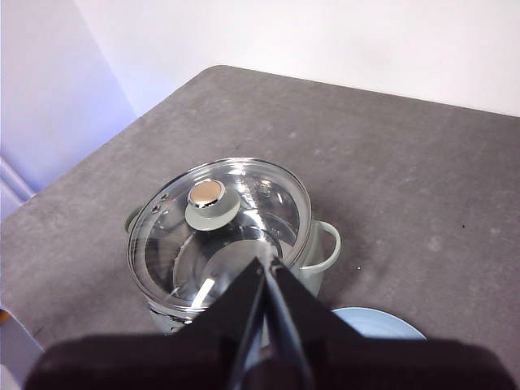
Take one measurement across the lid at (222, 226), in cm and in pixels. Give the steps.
Actual size ≈ 23.9 cm
Edges: (131, 270), (304, 187)
Apparent size = √((304 − 131)² + (270 − 187)²) = 192 px
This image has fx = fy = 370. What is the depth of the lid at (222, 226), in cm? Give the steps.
Distance = focal length × actual size ÷ apparent size = 370 × 23.9 ÷ 192 = 46.1 cm
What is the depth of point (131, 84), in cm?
155.3
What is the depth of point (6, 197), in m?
1.391
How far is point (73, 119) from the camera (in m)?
1.505
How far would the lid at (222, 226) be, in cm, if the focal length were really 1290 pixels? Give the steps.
Distance = focal length × actual size ÷ apparent size = 1290 × 23.9 ÷ 192 = 160.6 cm
